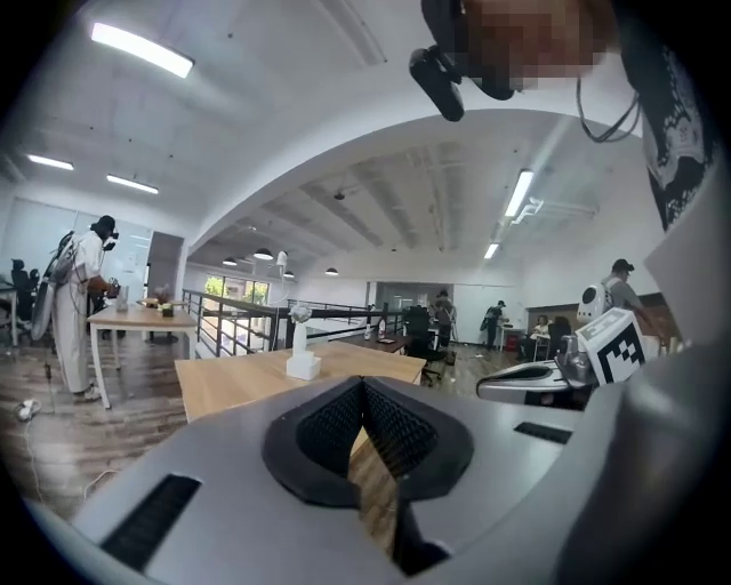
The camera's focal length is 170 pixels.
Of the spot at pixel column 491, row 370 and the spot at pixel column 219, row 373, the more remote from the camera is the spot at pixel column 491, row 370.
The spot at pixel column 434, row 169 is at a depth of 2.51 meters.
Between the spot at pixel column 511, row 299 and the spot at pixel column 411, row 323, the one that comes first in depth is the spot at pixel column 411, row 323.
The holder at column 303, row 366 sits 0.67 meters from the camera.
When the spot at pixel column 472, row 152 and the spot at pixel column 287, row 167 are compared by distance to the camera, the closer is the spot at pixel column 287, row 167.
